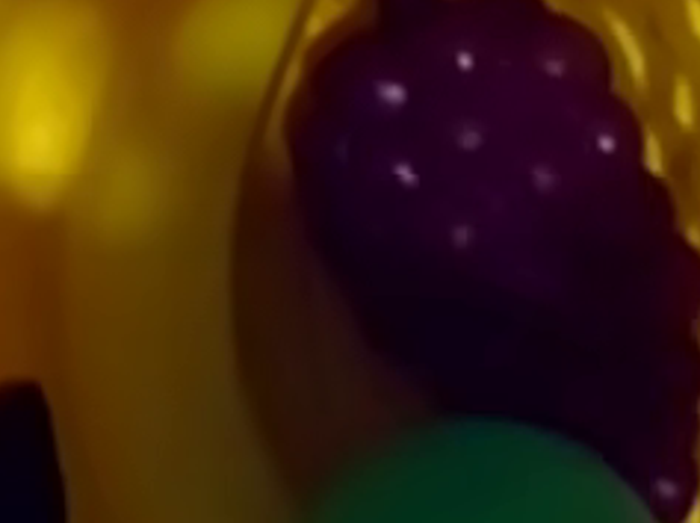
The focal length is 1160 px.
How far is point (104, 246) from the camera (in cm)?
19.7
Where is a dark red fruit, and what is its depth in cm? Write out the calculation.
Pixel: (518, 267)
Endpoints: (346, 288), (638, 152)
Size in the image = √((638 − 346)² + (288 − 152)²) = 322 px
Actual size ≈ 5.5 cm
Depth = focal length × actual size / size in the image = 1160 × 5.5 / 322 = 19.8 cm
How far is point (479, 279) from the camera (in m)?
0.190
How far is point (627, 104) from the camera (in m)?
0.200
